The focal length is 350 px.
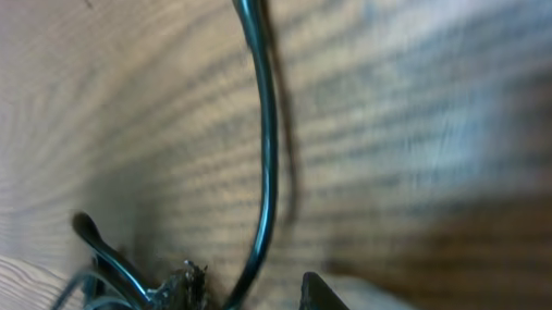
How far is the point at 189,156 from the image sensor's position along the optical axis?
0.139 m

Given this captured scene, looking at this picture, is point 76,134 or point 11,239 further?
point 11,239

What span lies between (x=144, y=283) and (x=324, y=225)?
0.286ft

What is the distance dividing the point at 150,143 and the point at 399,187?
0.106m

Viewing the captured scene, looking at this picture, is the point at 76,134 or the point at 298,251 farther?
the point at 76,134

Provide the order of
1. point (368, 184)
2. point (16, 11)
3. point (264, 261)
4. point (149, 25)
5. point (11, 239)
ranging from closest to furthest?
1. point (368, 184)
2. point (264, 261)
3. point (149, 25)
4. point (16, 11)
5. point (11, 239)

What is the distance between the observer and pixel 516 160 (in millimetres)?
79

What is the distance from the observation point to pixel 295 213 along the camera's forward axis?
113mm

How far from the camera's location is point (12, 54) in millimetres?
231

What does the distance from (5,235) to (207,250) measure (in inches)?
9.92

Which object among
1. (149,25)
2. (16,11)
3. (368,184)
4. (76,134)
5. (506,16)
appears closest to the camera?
(506,16)

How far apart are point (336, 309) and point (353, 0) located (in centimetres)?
7.6

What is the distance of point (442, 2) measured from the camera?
83 mm

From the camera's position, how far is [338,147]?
0.102 m

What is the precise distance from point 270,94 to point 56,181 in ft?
0.578

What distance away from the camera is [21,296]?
0.280m

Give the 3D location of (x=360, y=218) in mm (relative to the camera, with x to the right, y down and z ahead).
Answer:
(24, 18, 101)

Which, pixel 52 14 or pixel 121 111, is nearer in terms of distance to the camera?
pixel 121 111

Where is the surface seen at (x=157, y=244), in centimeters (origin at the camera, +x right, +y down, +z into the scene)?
(-5.5, 4.1, 15.8)

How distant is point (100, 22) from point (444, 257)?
0.171 metres

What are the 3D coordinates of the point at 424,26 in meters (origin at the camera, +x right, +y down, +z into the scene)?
(0.035, -0.030, 0.086)

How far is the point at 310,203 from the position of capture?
10.9cm

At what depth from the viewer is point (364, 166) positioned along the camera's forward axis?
98 millimetres
